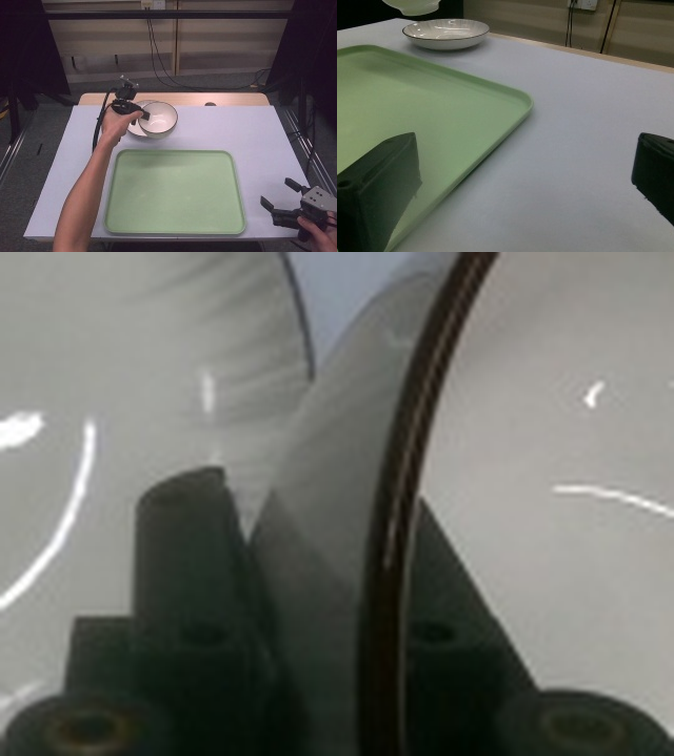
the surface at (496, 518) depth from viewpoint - 13.1 cm
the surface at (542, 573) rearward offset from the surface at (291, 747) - 5.7 cm
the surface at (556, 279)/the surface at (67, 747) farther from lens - The surface at (556, 279)
